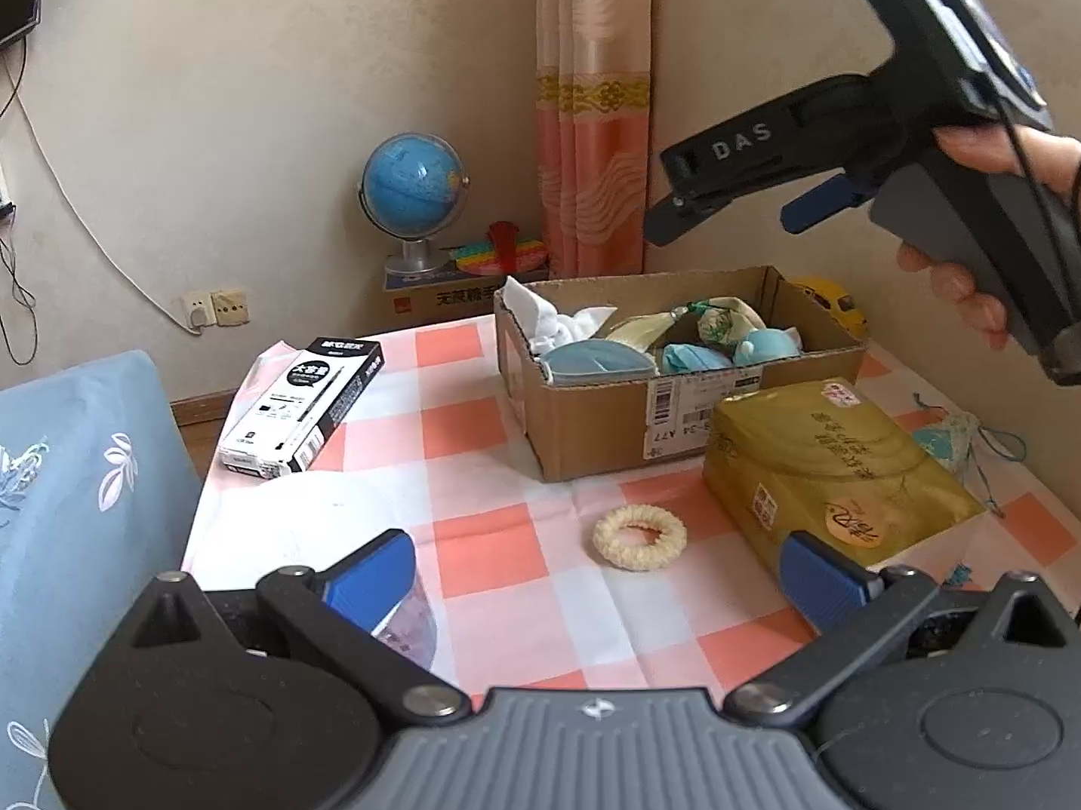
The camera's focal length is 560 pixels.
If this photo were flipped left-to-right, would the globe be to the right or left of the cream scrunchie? right
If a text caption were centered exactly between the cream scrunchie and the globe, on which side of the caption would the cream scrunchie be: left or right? right
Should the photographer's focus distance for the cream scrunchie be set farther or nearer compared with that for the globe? nearer
